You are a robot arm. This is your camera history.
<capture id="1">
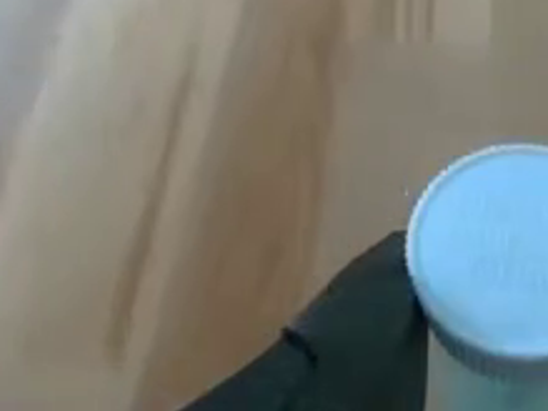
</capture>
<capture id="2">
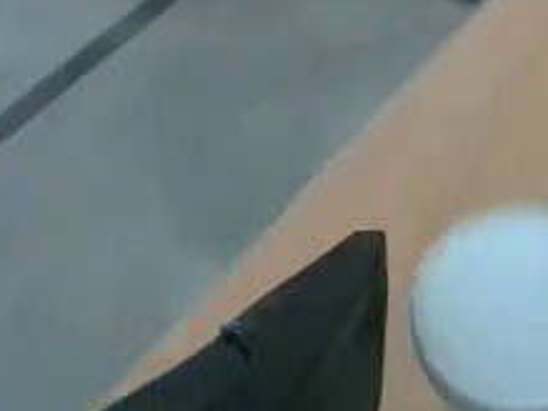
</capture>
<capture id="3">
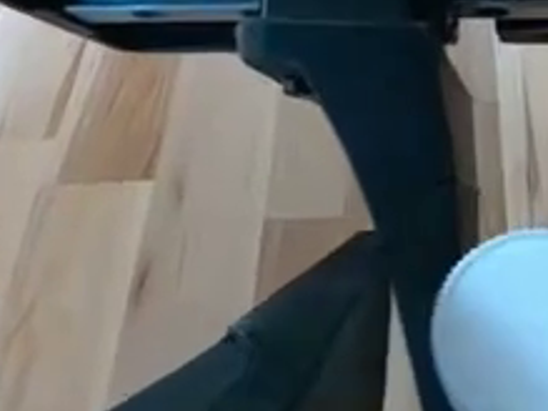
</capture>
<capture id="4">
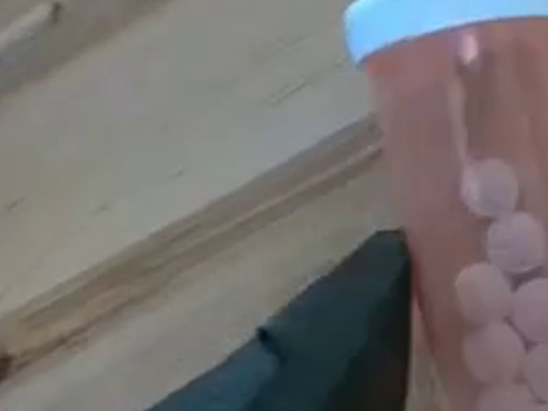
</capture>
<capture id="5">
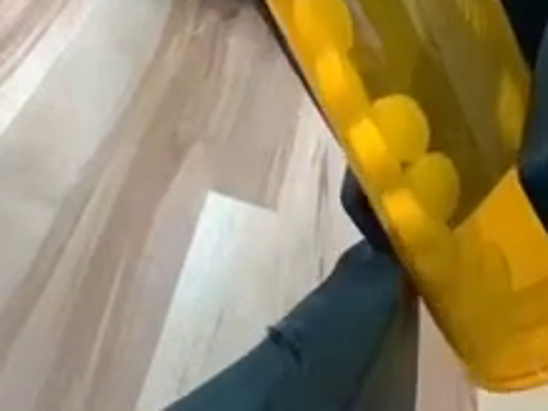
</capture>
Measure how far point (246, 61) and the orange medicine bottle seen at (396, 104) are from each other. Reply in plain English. roughly 38.9 cm
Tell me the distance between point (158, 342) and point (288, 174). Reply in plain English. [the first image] About 5.3 cm.
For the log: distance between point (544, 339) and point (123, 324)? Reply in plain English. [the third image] That's roughly 22.4 cm.
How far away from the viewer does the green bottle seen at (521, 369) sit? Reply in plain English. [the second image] 8.8 cm or so.
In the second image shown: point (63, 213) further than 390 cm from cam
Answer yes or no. no
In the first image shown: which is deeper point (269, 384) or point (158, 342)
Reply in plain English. I think point (158, 342).
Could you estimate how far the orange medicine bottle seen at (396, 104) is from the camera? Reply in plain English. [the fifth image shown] 8.5 cm from the camera.
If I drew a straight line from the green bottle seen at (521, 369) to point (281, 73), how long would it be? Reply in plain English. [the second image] Somewhere around 158.5 cm.
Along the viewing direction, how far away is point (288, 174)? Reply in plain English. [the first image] Around 22.4 cm.
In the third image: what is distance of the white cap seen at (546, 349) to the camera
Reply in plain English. Roughly 8.1 cm from the viewpoint.
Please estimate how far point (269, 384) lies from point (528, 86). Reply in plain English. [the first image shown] It comes to 17.3 cm.
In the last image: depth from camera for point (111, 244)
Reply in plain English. Depth: 34.4 cm.
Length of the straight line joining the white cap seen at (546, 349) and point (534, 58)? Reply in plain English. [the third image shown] It comes to 25.5 cm.
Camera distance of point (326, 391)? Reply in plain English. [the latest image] 6.6 cm, roughly.
